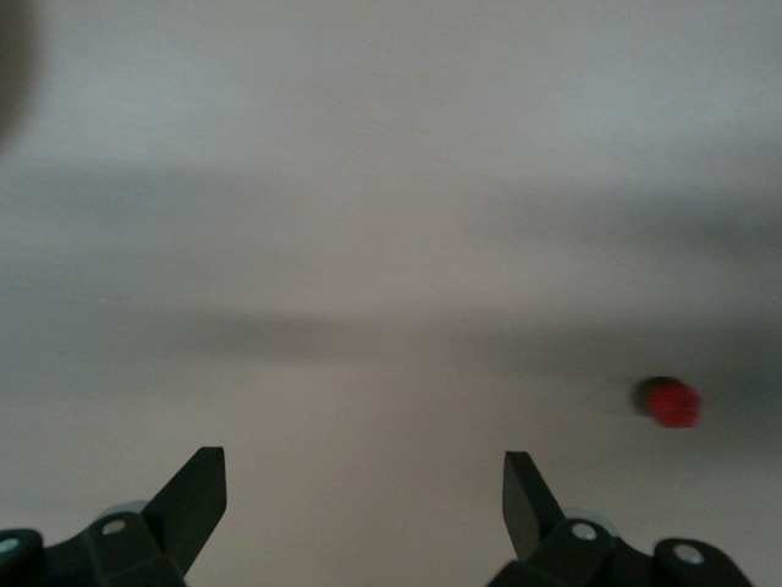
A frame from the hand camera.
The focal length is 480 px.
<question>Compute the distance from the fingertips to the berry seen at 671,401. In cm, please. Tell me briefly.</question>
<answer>Distance is 23.7 cm.</answer>
